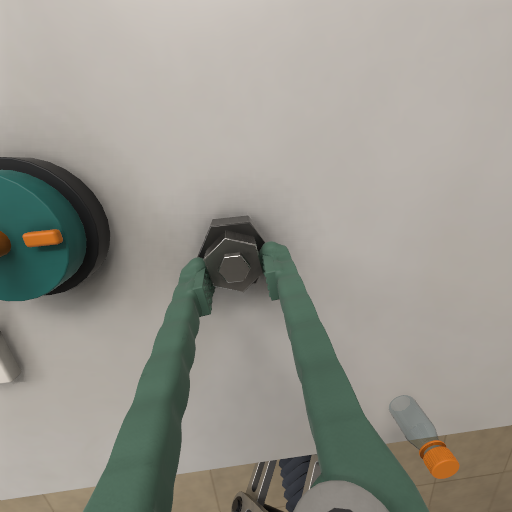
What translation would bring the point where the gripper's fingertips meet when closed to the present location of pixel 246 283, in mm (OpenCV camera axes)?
(7, 9, -10)

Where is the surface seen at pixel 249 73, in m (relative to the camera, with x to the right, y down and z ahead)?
(-0.004, -0.112, 0.159)

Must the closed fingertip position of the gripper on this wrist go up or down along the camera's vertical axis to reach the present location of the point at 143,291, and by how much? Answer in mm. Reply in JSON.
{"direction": "down", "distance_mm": 19}

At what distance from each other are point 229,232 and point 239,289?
0.121 feet

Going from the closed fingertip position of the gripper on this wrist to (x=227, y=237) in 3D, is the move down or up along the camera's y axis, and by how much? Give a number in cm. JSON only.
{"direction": "up", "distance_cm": 1.9}

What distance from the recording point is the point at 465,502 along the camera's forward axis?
6.328ft

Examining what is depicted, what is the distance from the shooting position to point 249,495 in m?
0.59

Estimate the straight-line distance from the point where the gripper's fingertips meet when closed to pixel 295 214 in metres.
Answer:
0.06

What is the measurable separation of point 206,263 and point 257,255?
0.03 meters

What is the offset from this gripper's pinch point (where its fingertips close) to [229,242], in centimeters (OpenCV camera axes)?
(-0.3, -1.6, -2.0)

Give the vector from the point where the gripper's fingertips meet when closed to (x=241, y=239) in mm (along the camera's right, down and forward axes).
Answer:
(4, -18, -16)

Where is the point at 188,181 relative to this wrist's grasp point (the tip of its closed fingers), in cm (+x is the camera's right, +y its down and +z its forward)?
(-3.4, -5.9, 0.4)

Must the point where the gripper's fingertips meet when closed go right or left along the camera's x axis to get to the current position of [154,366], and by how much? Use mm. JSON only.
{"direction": "left", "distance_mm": 22}

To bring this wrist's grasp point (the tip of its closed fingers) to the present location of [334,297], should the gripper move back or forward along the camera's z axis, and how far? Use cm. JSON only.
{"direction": "forward", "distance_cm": 4.5}

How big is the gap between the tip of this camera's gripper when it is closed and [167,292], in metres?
0.07

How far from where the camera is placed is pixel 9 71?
0.489 ft

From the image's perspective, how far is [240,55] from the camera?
0.509ft

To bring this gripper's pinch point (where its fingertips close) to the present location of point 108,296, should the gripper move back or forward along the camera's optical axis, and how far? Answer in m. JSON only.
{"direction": "forward", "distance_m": 0.029}

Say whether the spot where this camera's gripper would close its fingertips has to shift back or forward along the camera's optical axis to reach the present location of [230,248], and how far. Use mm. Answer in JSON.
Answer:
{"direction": "back", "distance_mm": 19}

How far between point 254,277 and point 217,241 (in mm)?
32
